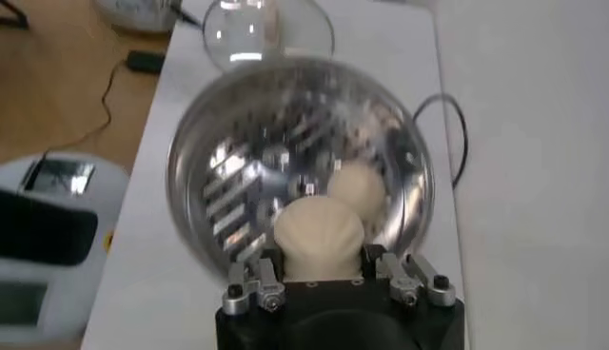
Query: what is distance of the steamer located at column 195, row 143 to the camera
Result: 380 millimeters
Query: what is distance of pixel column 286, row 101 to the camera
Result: 453 millimeters
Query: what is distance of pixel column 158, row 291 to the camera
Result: 480 millimeters
